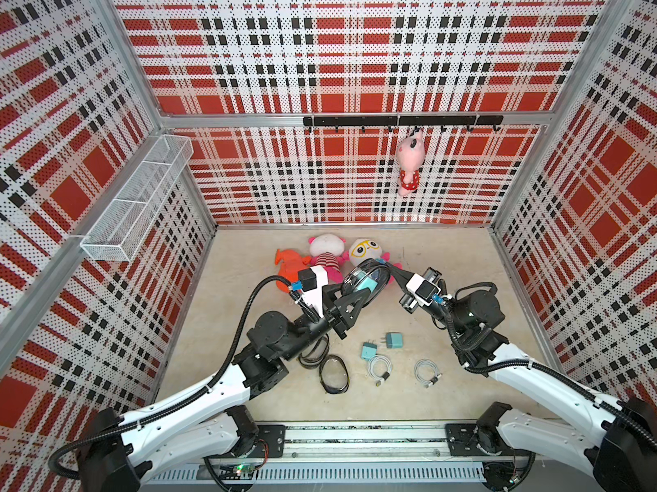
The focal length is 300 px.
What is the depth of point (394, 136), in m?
0.99
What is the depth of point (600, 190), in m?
0.78
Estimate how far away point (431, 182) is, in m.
1.15
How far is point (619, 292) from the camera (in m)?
0.73
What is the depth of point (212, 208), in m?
1.21
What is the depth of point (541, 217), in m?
1.01
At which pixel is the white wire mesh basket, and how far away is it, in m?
(149, 184), 0.813 m
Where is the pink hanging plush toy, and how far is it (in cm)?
(411, 149), 91.4 cm
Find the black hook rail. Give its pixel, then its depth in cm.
(355, 120), 90.3 cm
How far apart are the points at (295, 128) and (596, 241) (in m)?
0.91
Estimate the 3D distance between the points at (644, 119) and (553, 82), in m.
0.27
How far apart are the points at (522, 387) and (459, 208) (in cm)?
84.5
